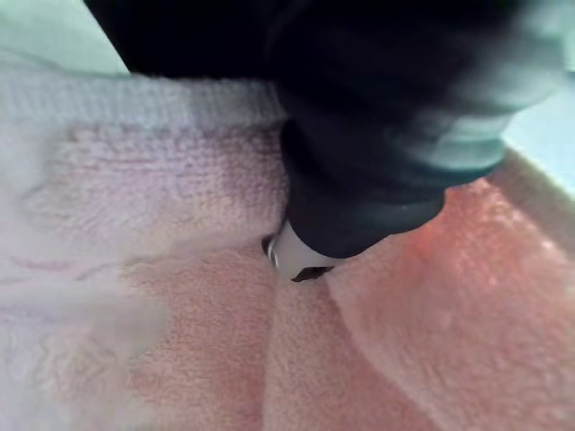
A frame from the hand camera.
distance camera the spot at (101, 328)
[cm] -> 12.8 cm
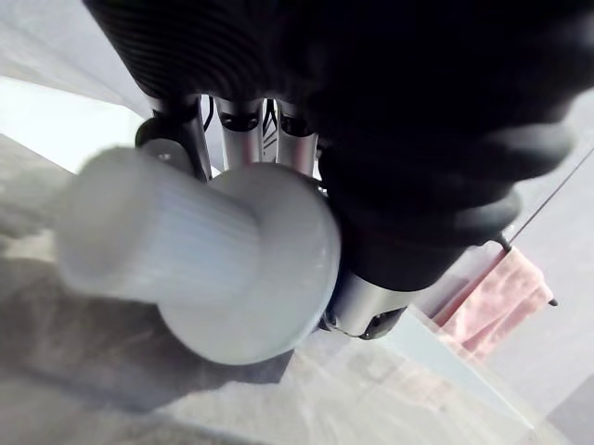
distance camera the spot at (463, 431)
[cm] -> 13.4 cm
